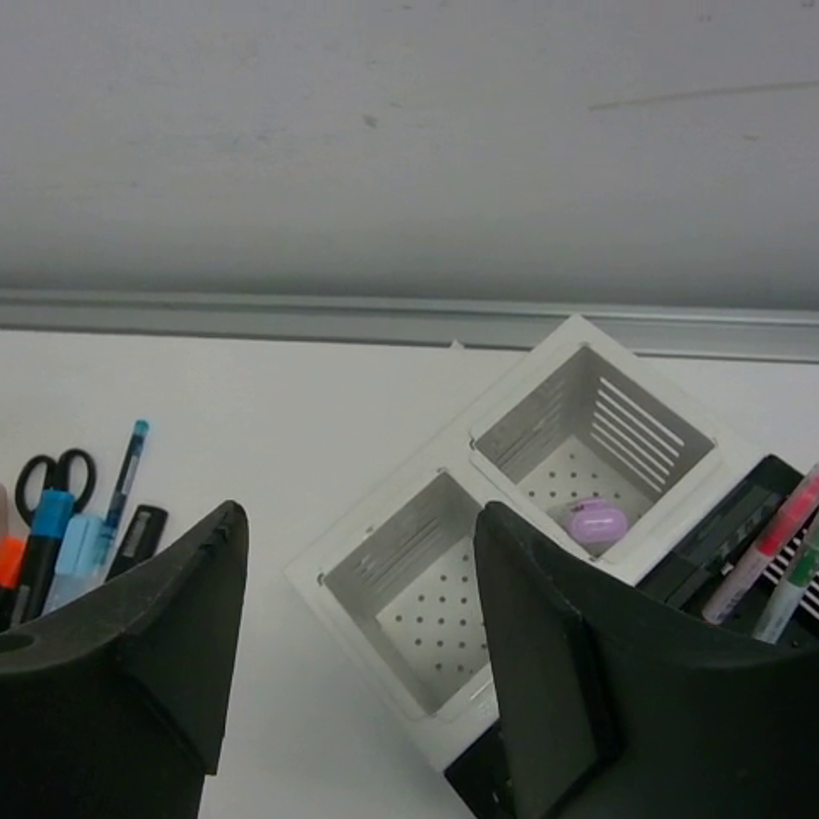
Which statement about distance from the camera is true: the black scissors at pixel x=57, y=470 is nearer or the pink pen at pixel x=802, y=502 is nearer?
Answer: the pink pen is nearer
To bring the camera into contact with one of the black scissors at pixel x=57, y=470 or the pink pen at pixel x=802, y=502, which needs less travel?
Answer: the pink pen
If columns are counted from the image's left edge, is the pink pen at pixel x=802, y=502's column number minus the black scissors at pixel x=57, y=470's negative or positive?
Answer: positive
